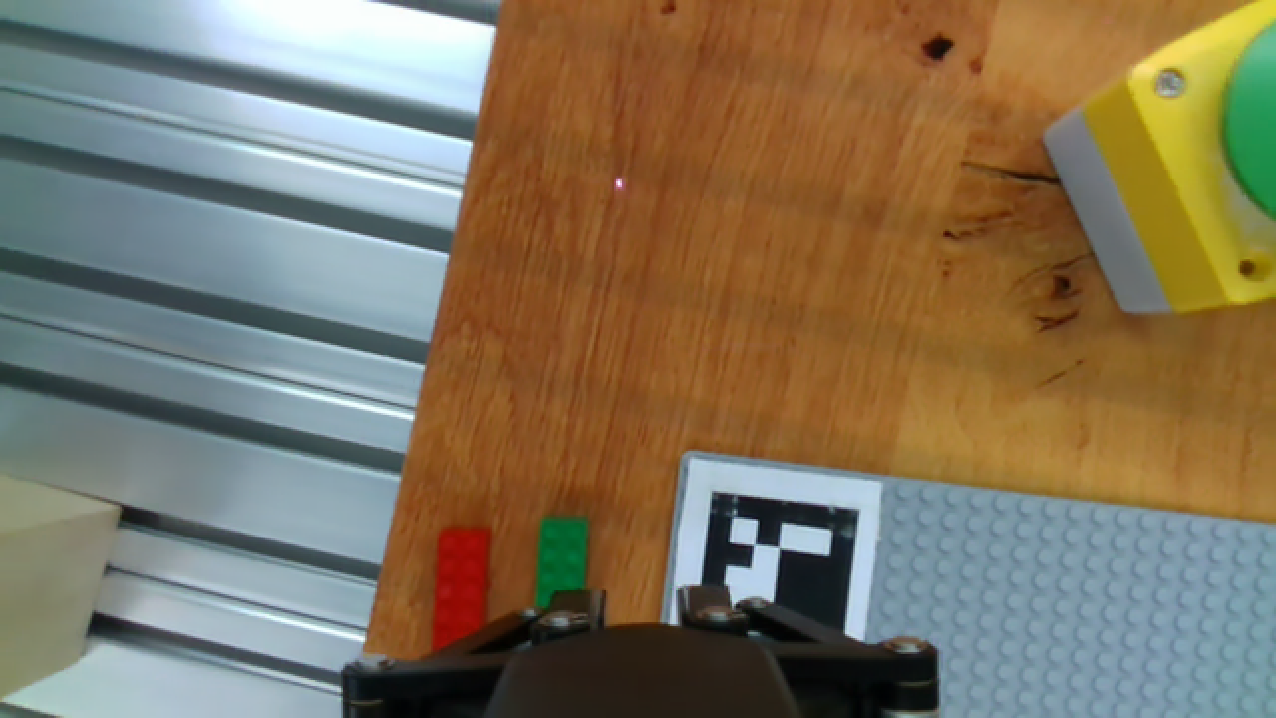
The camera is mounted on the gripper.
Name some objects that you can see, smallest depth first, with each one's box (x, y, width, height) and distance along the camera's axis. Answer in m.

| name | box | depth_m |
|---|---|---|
| beige block | [0, 477, 120, 221] | 0.289 |
| gray lego baseplate | [776, 465, 500, 253] | 0.302 |
| green lego brick | [536, 517, 52, 91] | 0.303 |
| red lego brick | [433, 529, 57, 121] | 0.304 |
| black white fiducial marker | [664, 453, 217, 185] | 0.305 |

